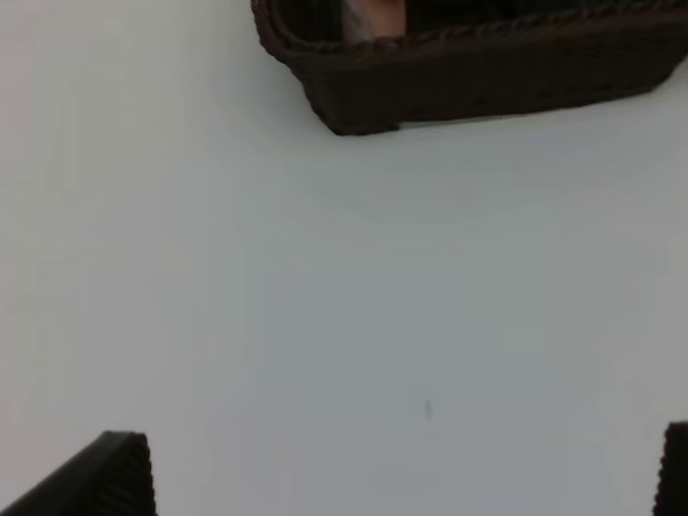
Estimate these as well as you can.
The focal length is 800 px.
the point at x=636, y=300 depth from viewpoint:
48.8 cm
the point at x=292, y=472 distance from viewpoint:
44.6 cm
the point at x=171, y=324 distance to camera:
49.7 cm
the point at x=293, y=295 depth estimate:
50.3 cm
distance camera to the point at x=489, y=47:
45.8 cm
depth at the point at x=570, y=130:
55.3 cm
